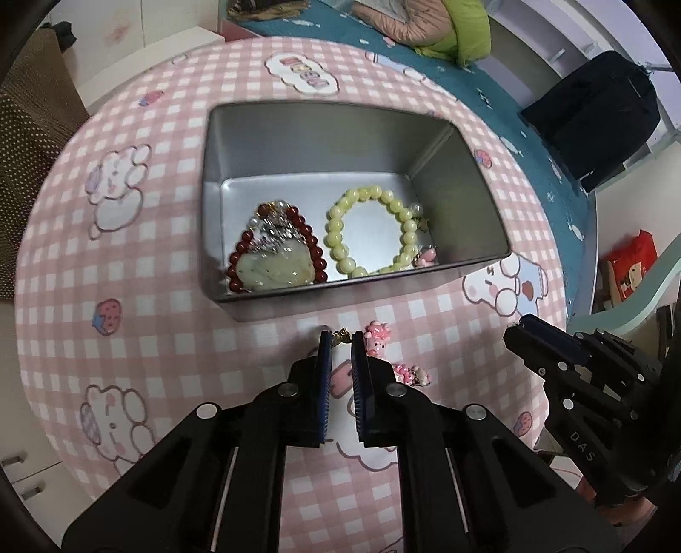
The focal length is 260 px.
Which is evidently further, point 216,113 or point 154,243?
point 154,243

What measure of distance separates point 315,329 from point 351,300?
29mm

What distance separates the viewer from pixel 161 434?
0.10m

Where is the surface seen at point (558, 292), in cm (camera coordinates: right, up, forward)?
(25.1, -2.2, 22.4)

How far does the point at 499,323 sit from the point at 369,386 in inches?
6.35

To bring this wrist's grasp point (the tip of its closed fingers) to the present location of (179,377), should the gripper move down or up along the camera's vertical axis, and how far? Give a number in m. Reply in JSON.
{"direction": "down", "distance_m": 0.023}

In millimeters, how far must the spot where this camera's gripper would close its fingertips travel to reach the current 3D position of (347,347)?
20

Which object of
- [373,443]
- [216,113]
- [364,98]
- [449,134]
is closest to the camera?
[373,443]

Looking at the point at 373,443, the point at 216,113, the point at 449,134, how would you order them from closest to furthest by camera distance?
the point at 373,443 → the point at 216,113 → the point at 449,134

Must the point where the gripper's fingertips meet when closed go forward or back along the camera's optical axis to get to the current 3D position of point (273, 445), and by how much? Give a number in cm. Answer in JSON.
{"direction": "back", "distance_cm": 8.0}

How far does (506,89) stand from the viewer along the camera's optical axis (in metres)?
1.05

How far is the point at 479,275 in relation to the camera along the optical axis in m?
0.19

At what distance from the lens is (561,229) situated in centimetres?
74.6

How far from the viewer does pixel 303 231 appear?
0.506 feet

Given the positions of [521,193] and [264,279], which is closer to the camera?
[264,279]

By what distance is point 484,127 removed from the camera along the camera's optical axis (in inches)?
10.59

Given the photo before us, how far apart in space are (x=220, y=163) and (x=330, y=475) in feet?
0.64

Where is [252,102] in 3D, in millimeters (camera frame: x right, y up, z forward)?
(-42, 81, 99)

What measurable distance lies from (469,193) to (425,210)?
0.05 meters

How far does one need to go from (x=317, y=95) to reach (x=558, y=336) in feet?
0.90

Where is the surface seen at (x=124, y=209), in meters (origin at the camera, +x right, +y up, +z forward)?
(-0.149, 0.044, 0.129)

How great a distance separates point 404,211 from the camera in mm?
175

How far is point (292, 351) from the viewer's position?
5.48 inches

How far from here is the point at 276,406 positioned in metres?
0.07

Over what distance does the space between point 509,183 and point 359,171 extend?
0.639 feet

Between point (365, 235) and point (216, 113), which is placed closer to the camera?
point (216, 113)

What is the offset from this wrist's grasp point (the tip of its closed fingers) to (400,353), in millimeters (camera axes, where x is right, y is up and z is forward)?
(37, -15, 25)
